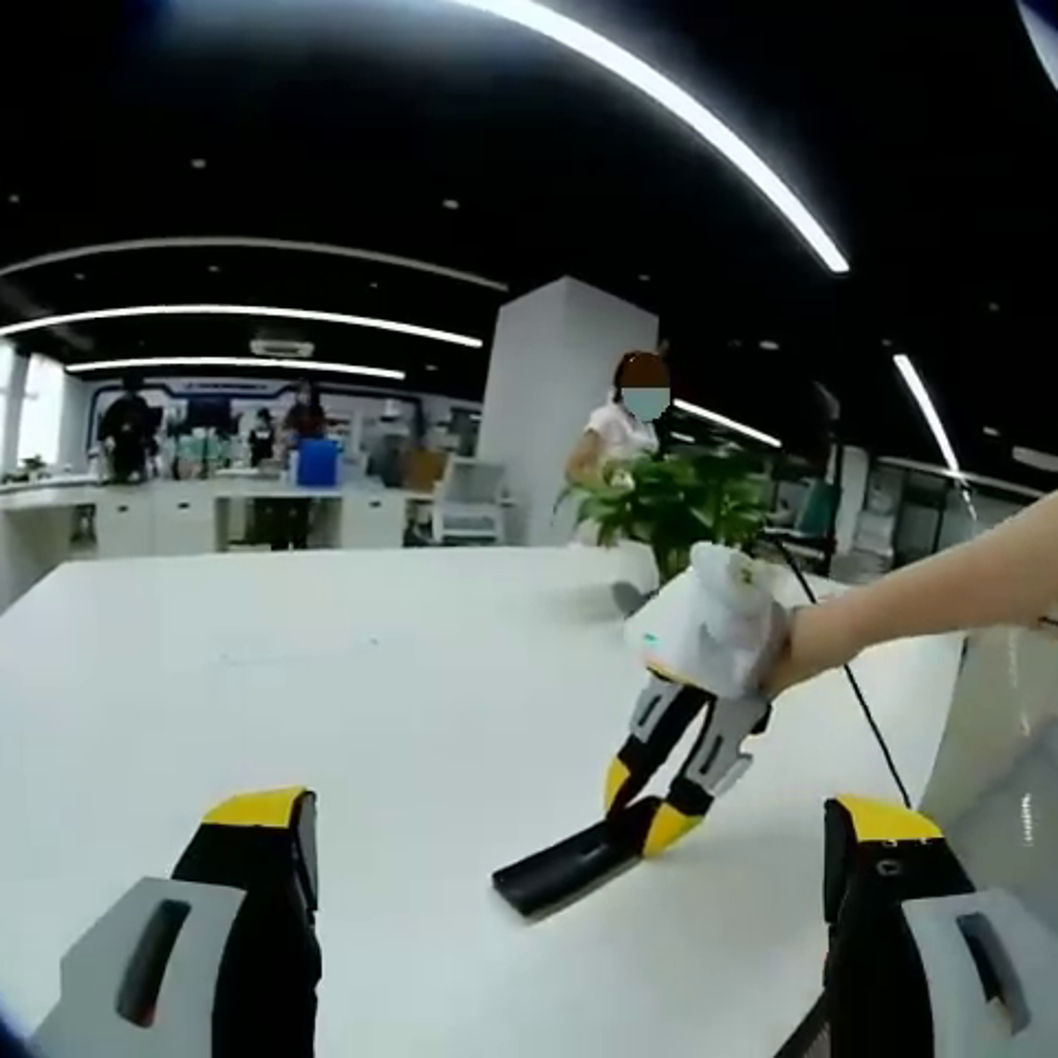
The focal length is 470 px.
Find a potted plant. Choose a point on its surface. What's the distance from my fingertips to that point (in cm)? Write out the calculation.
Where the fingertips would meet: pixel (568, 746), depth ≈ 12.4 cm
Potted plant: pixel (673, 501), depth ≈ 76.4 cm
Forward = object depth - fingertip depth = 76.4 - 12.4 = 64.0 cm
Right of the fingertips ≈ 16.3 cm
Down from the fingertips ≈ -16.0 cm
Distance = √(forward² + right² + down²) = √(64.0² + 16.3² + (-16.0)²) = 68.0 cm
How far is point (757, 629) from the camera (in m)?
0.223
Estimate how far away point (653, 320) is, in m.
3.241
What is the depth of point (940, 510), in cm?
401.5
